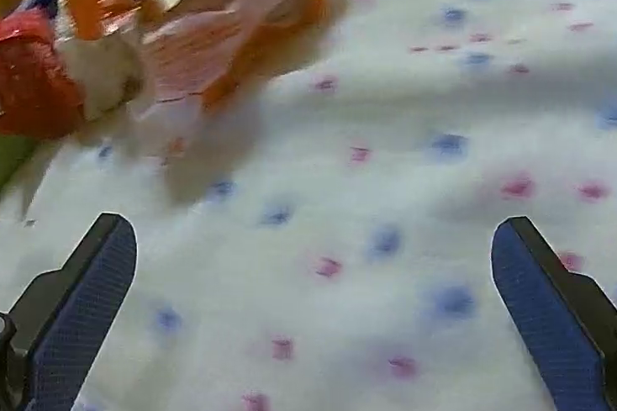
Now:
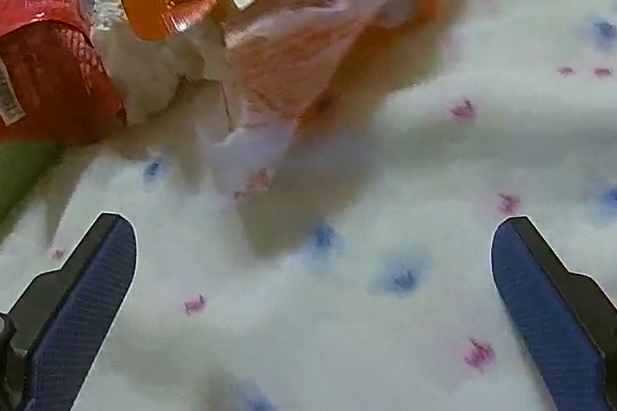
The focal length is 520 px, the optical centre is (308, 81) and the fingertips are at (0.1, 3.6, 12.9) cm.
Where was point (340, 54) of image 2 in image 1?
[235, 46]
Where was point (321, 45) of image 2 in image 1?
[217, 39]
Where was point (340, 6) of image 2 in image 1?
[232, 9]
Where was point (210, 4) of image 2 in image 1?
[138, 13]
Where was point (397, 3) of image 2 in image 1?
[287, 7]
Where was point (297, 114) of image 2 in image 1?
[199, 92]
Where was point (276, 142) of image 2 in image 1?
[186, 116]
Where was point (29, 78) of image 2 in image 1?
[8, 84]
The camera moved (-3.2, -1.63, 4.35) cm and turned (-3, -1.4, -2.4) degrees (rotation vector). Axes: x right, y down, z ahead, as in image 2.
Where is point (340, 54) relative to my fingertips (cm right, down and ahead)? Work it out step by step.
In image 1: (235, 46)
Lens distortion: small
Without the rotation = (235, 46) rotated by (3, 1.4, 2.4) degrees = (250, 16)
Parallax in x = 250 − 340 = -90 px
Pixels from centre = 250 − 308 = -58 px
Depth = (focal length × move right − pixels from centre × move ahead) ÷ parallax = (520 × (-3.2) − (-58) × 4.35) ÷ (-90) = (-1664 − (-252.3)) ÷ (-90) = -1411.7 ÷ (-90) = 15.7 cm
Right of the camera = (x − centre x) × depth ÷ focal length = (340 − 308) × 15.7 ÷ 520 = 1.0 cm
Down from the camera = (y − centre y) × depth ÷ focal length = (54 − 81) × 15.7 ÷ 520 = -0.8 cm
Offset = (right, down, depth) − fingertips = (1.0, -0.8, 15.7) − (0.1, 3.6, 12.9) = (0.9, -4.4, 2.8) cm
Between the fingers? no
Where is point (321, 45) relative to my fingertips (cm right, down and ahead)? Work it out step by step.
In image 1: (217, 39)
Lens distortion: small
Without the rotation = (217, 39) rotated by (3, 1.4, 2.4) degrees = (232, 8)
Parallax in x = 232 − 321 = -89 px
Pixels from centre = 232 − 308 = -76 px
Depth = (focal length × move right − pixels from centre × move ahead) ÷ parallax = (520 × (-3.2) − (-76) × 4.35) ÷ (-89) = (-1664 − (-330.6)) ÷ (-89) = -1333.4 ÷ (-89) = 15.0 cm
Right of the camera = (x − centre x) × depth ÷ focal length = (321 − 308) × 15.0 ÷ 520 = 0.4 cm
Down from the camera = (y − centre y) × depth ÷ focal length = (45 − 81) × 15.0 ÷ 520 = -1.0 cm
Offset = (right, down, depth) − fingertips = (0.4, -1.0, 15.0) − (0.1, 3.6, 12.9) = (0.3, -4.6, 2.1) cm
Between the fingers? no
